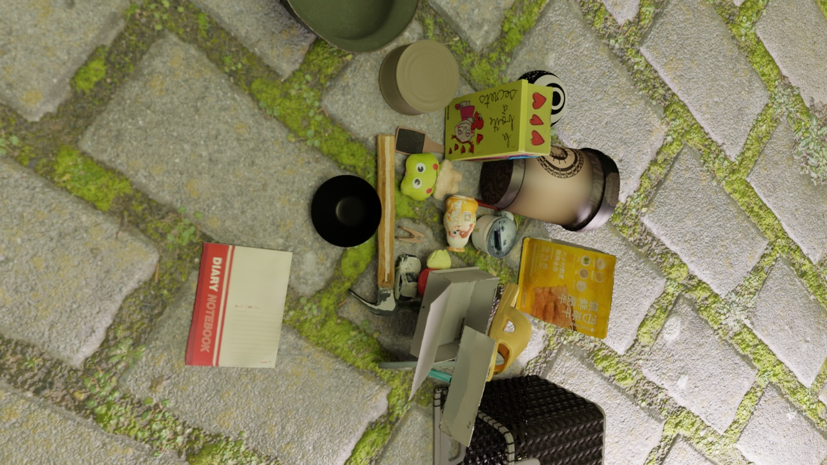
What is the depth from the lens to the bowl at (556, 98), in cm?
118.9
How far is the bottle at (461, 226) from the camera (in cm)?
114.3
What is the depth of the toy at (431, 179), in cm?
111.1
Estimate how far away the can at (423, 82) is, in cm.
106.1
